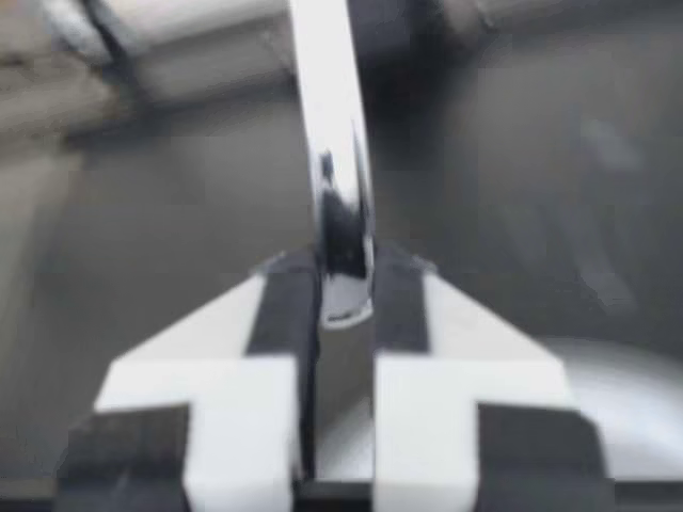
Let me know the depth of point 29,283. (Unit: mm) It's roughly 517 mm from the lens.
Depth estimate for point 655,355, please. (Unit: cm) It's about 35.0 cm away.
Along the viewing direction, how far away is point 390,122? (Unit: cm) Approximately 53.8 cm.
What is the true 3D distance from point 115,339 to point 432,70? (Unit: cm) They're about 33.1 cm apart.
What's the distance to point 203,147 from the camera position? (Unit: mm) Point 203,147 sits about 579 mm away.
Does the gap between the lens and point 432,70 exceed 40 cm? yes
